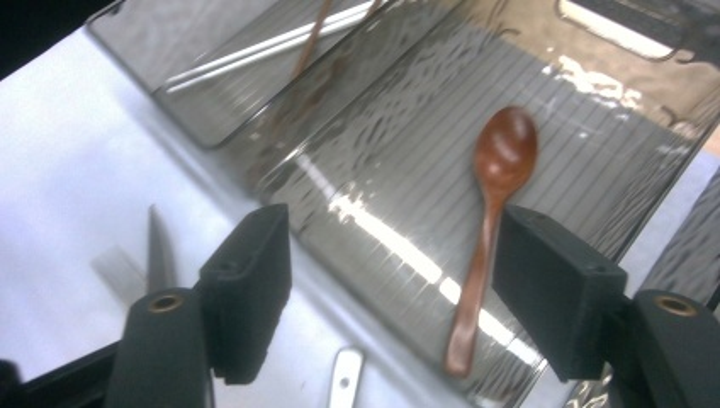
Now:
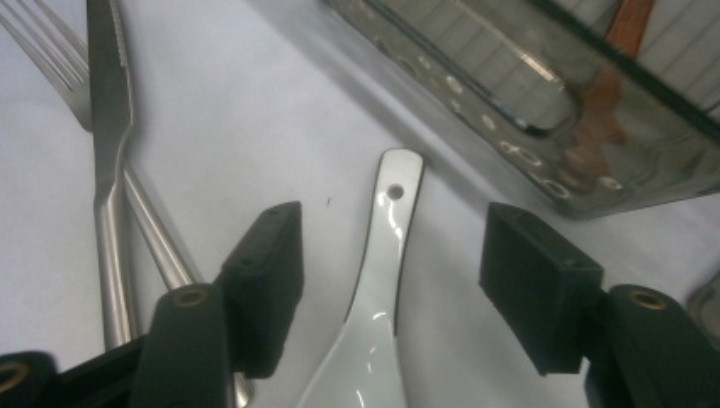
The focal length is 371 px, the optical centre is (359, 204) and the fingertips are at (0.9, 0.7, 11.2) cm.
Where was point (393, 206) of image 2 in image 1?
[342, 393]
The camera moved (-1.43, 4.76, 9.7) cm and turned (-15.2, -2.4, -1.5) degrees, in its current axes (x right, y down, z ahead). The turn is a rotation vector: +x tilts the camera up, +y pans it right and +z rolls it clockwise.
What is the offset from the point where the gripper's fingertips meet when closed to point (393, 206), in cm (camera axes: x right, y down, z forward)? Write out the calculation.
In image 1: (342, 393)
Lens distortion: small
With the camera's turn undone = (342, 393) rotated by (15.2, 2.4, 1.5) degrees = (355, 281)
Parallax in y = 281 − 206 = 75 px
Pixels from centre = 281 − 204 = 77 px
Depth = (focal length × move down − pixels from centre × move ahead) ÷ parallax = (371 × 4.76 − 77 × 9.7) ÷ 75 = (1765.96 − 746.9) ÷ 75 = 1019.06 ÷ 75 = 13.6 cm
Right of the camera = (x − centre x) × depth ÷ focal length = (393 − 359) × 13.6 ÷ 371 = 1.2 cm
Down from the camera = (y − centre y) × depth ÷ focal length = (206 − 204) × 13.6 ÷ 371 = 0.1 cm
From the fingertips = (right, down, depth) − fingertips = (1.2, 0.1, 13.6) − (0.9, 0.7, 11.2) = (0.3, -0.6, 2.4) cm
Between the fingers? no
